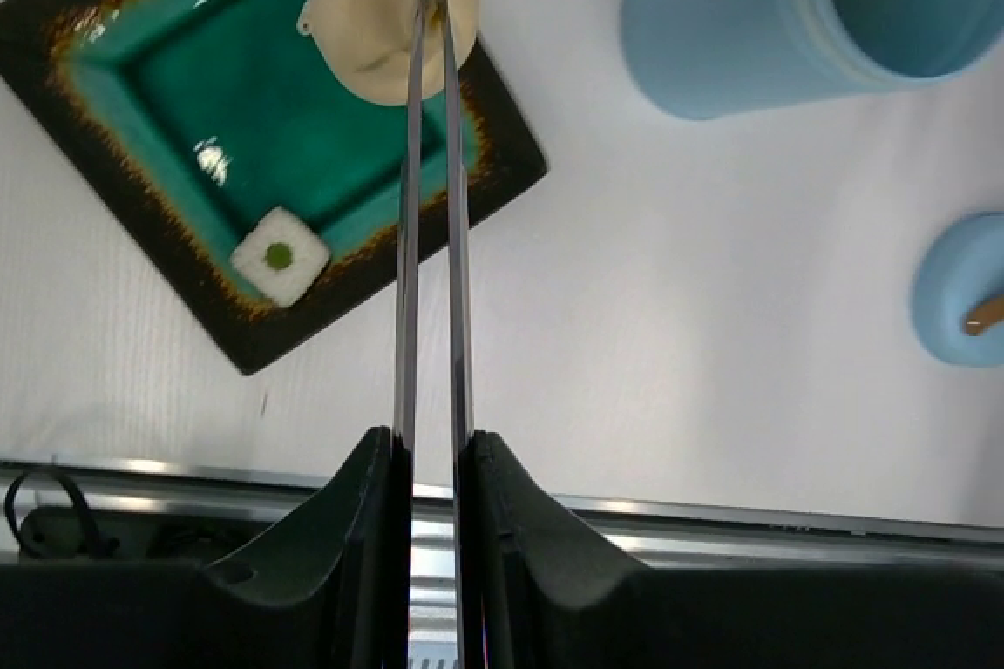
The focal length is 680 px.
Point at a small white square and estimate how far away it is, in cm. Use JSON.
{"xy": [281, 258], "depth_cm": 34.6}
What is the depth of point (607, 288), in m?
0.424
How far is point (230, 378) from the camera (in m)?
0.392
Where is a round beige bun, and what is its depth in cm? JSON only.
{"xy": [359, 18], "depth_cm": 19.9}
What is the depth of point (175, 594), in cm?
3.5
